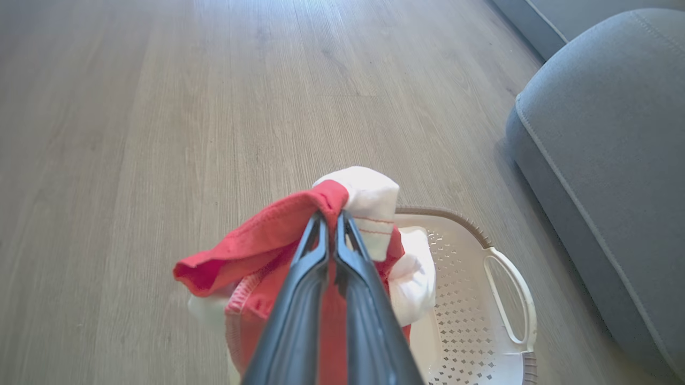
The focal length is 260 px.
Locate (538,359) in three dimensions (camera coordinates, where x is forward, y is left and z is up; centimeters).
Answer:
(41.0, -32.6, -28.9)

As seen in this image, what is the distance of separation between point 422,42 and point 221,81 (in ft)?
2.002

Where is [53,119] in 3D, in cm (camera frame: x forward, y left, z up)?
(46.2, 53.1, 11.9)

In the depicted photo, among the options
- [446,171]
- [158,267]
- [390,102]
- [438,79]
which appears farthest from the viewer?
[438,79]

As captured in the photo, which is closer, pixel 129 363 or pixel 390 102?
pixel 129 363

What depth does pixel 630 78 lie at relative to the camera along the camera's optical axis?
13.89 inches

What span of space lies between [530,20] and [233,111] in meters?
1.034

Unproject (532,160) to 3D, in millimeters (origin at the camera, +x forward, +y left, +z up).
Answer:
(516, -387, 46)

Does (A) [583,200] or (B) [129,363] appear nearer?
(B) [129,363]

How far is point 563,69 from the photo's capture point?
44.2cm

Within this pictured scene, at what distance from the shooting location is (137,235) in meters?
0.398

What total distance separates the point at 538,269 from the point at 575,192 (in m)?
0.164

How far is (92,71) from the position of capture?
527 millimetres

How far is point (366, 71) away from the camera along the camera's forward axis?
0.688m

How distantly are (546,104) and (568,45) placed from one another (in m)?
0.109

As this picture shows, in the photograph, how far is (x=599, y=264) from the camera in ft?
1.369

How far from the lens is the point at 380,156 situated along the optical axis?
56.0 cm

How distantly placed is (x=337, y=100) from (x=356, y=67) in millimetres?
142

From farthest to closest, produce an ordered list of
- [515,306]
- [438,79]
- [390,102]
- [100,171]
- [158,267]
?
[438,79] → [390,102] → [100,171] → [158,267] → [515,306]

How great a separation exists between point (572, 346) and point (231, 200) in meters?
0.646

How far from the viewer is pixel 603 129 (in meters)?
0.388

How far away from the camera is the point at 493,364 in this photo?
293mm

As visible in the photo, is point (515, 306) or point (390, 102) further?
point (390, 102)
